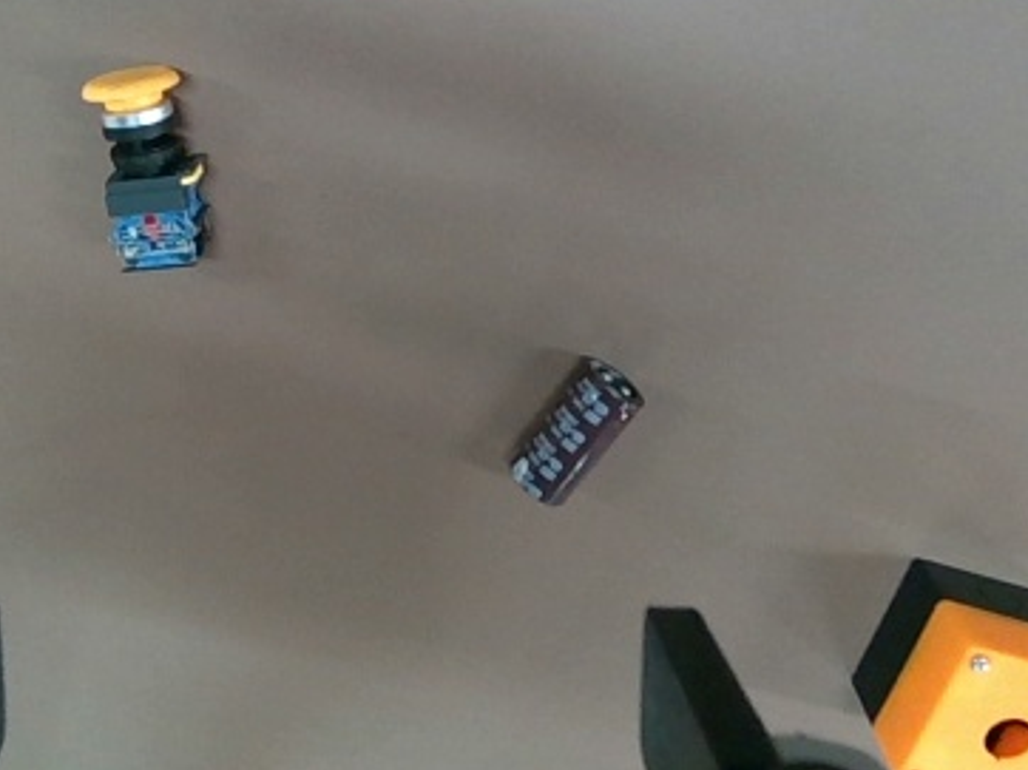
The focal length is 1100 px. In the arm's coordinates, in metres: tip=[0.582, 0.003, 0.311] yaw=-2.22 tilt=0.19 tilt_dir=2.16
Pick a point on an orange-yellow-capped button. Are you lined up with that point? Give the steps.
Orange-yellow-capped button: pixel (146, 174)
Where the gripper would land: (416, 160)
Gap right in the image ≈ -0.108 m
Gap up in the image ≈ 0.001 m
Image right, in the arm's axes = (cos(yaw), sin(yaw)) = (cos(-2.22), sin(-2.22)) = (-0.605, -0.797)
Image up, in the arm's axes = (-sin(yaw), cos(yaw)) = (0.797, -0.605)
Move = gap right * image right + gap up * image up = -0.108 * (-0.605, -0.797) + 0.001 * (0.797, -0.605) = (0.066, 0.085) m
Goal = tip + move = (0.582, 0.003) + (0.066, 0.085) = (0.648, 0.088) m
Length of the move = sqrt(0.066^2 + 0.085^2) = 0.108 m
Lined up (within 0.02 m)? 0.108 >= 0.02, so no
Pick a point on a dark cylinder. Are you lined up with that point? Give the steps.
Dark cylinder: pixel (575, 430)
Where the gripper would land: (416, 160)
Gap right in the image ≈ 0.068 m
Gap up in the image ≈ -0.113 m
Image right, in the arm's axes = (cos(yaw), sin(yaw)) = (cos(-2.22), sin(-2.22)) = (-0.605, -0.797)
Image up, in the arm's axes = (-sin(yaw), cos(yaw)) = (0.797, -0.605)
Move = gap right * image right + gap up * image up = 0.068 * (-0.605, -0.797) + (-0.113) * (0.797, -0.605) = (-0.131, 0.014) m
Goal = tip + move = (0.582, 0.003) + (-0.131, 0.014) = (0.451, 0.017) m
Length of the move = sqrt((-0.131)^2 + 0.014^2) = 0.132 m
Lined up (within 0.02 m)? 0.132 >= 0.02, so no
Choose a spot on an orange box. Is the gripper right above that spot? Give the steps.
Orange box: pixel (989, 703)
Where the gripper would land: (416, 160)
Gap right in the image ≈ 0.241 m
Gap up in the image ≈ -0.219 m
Image right, in the arm's axes = (cos(yaw), sin(yaw)) = (cos(-2.22), sin(-2.22)) = (-0.605, -0.797)
Image up, in the arm's axes = (-sin(yaw), cos(yaw)) = (0.797, -0.605)
Move = gap right * image right + gap up * image up = 0.241 * (-0.605, -0.797) + (-0.219) * (0.797, -0.605) = (-0.320, -0.060) m
Goal = tip + move = (0.582, 0.003) + (-0.320, -0.060) = (0.262, -0.057) m
Length of the move = sqrt((-0.320)^2 + (-0.060)^2) = 0.326 m
Lined up (within 0.02 m)? 0.326 >= 0.02, so no
